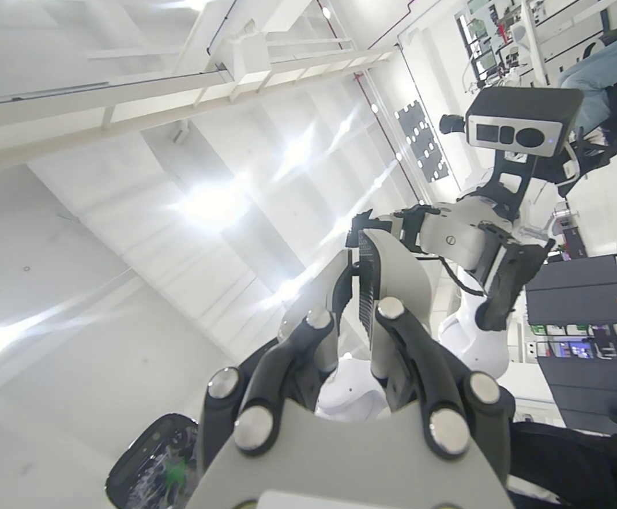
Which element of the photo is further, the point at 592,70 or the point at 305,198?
the point at 305,198

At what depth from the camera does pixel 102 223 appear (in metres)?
4.46

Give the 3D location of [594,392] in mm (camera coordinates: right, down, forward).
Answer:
(3971, 1929, 2967)

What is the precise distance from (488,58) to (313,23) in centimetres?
406.1

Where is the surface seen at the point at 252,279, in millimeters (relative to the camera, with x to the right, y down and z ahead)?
(-1055, 495, 5565)

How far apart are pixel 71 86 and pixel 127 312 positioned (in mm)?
3284

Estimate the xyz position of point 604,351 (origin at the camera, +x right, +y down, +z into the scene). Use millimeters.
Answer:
(3984, 1318, 2838)

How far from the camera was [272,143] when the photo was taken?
5.90 metres

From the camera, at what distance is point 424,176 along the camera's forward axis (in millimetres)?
6943

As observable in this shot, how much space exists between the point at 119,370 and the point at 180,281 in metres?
1.46

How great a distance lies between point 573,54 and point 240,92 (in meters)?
5.30

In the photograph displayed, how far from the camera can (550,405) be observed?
3.74m

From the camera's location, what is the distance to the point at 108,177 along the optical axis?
14.855 feet

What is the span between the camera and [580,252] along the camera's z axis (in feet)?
12.54

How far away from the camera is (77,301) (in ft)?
13.94

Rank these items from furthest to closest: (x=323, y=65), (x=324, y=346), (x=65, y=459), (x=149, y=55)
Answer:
(x=323, y=65) → (x=149, y=55) → (x=65, y=459) → (x=324, y=346)

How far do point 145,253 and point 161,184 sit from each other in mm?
1199

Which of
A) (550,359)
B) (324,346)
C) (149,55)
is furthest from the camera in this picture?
(149,55)

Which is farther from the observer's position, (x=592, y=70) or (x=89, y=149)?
(x=89, y=149)

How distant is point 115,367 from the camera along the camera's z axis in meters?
4.43

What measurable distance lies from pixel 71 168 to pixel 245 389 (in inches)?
216.65

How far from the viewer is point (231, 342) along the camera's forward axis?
5231 millimetres
